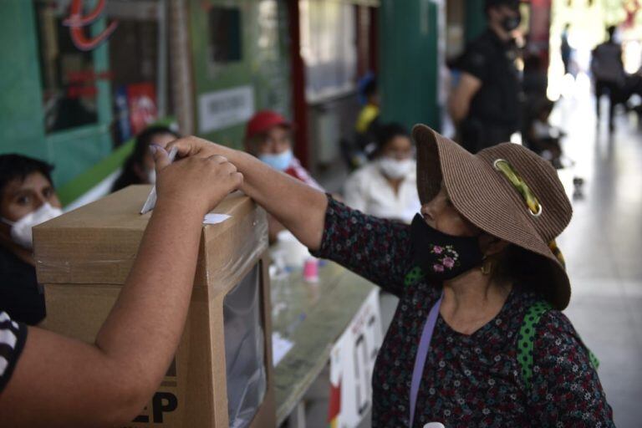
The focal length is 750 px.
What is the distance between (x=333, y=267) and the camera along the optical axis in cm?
345

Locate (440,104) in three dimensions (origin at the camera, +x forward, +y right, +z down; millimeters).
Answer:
(11852, 1894, -1734)

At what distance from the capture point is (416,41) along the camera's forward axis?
9641 millimetres

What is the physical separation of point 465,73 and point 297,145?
9.28 ft

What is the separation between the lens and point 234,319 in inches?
58.1

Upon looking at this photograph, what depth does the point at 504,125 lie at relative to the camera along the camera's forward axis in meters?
5.52

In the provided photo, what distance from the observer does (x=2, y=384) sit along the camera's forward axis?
2.86 feet

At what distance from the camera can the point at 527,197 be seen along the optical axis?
1571 mm

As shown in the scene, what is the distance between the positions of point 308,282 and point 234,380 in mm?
1775

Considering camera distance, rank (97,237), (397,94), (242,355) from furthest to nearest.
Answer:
(397,94), (242,355), (97,237)

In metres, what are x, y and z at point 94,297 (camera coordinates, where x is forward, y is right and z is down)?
(1.28, -0.39, 0.14)

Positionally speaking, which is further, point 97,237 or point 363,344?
point 363,344

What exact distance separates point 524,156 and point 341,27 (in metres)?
9.70

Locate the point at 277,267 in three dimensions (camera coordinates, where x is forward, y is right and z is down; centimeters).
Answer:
(326, -19, 24)

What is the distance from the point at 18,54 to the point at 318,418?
2221 mm

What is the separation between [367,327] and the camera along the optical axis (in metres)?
3.12

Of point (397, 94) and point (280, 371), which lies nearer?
point (280, 371)

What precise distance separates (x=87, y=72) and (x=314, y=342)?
2213mm

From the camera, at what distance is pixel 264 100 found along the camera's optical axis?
21.7 feet

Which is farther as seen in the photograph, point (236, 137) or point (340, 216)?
point (236, 137)

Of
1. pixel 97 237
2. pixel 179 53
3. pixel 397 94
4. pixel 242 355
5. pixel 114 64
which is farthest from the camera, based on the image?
pixel 397 94

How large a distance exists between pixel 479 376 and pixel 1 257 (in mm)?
1519

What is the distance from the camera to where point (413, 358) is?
5.46 feet
